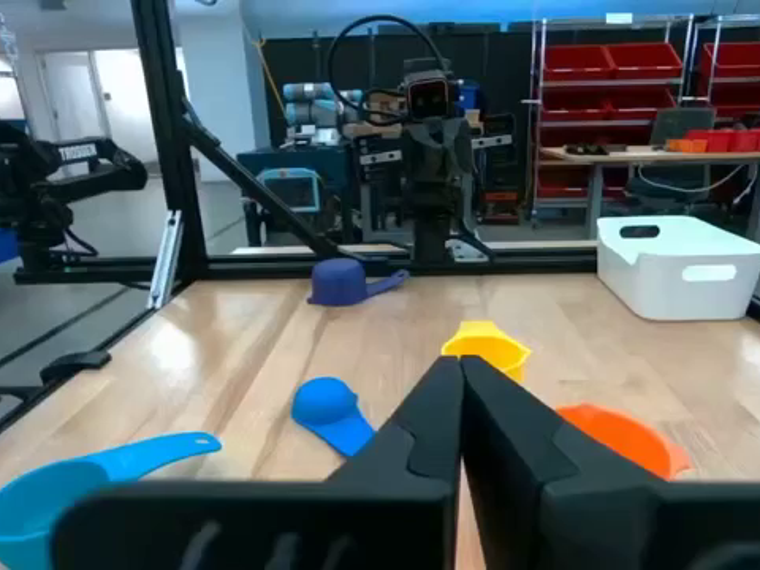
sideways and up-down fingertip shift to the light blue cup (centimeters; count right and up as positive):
(-23, -17)
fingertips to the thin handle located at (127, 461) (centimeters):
30
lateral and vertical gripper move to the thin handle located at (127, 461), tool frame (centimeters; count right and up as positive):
(-19, -16)
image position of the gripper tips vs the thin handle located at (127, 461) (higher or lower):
higher
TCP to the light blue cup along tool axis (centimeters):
12
